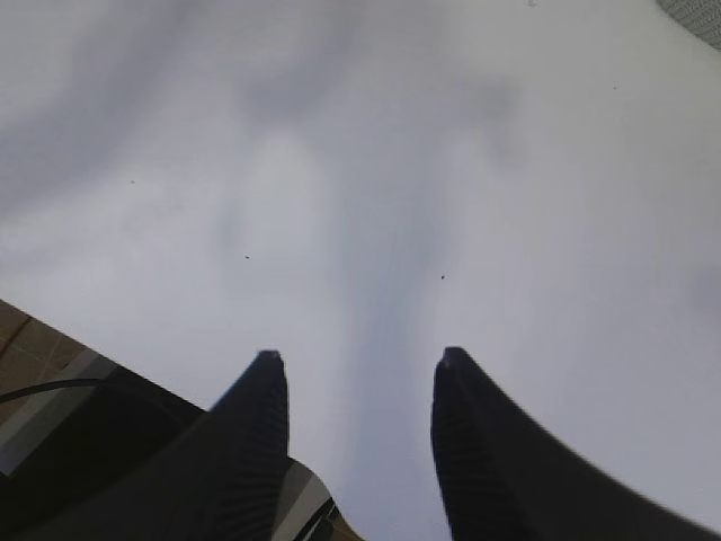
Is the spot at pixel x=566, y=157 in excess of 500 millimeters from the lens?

No.

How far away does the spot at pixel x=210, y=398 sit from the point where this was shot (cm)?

The camera is 36.8 centimeters from the spot at pixel x=210, y=398.

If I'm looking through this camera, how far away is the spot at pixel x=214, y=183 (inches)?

Roughly 14.6 inches.

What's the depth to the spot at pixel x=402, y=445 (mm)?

358 millimeters, roughly.

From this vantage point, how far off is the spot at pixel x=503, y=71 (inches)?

It's about 14.0 inches away.

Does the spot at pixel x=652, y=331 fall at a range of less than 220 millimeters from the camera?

No.

